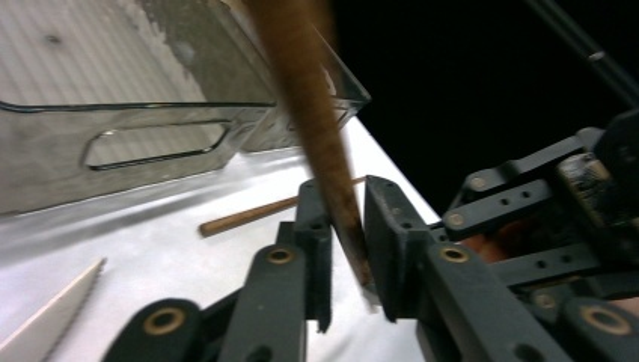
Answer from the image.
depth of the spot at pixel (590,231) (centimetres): 13.2
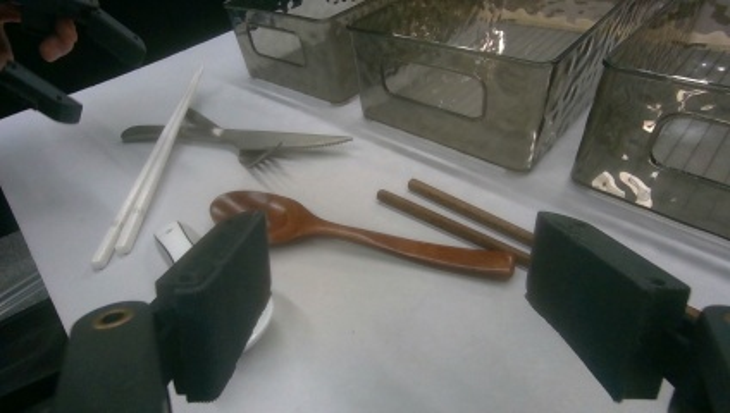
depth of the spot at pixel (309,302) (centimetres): 19.8
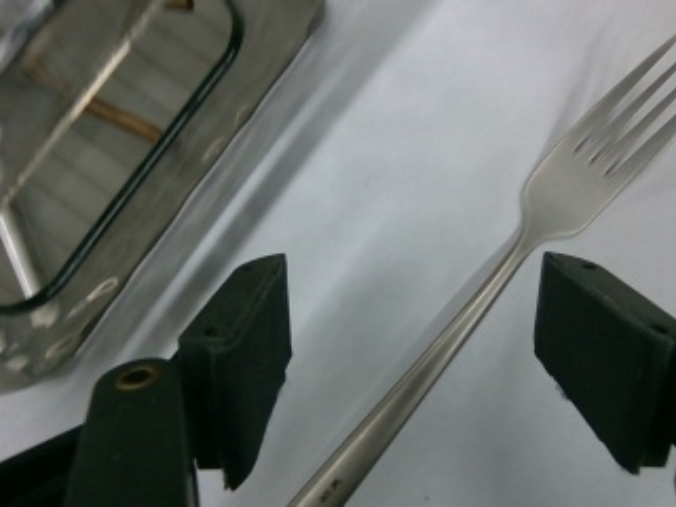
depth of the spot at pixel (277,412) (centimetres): 14.0
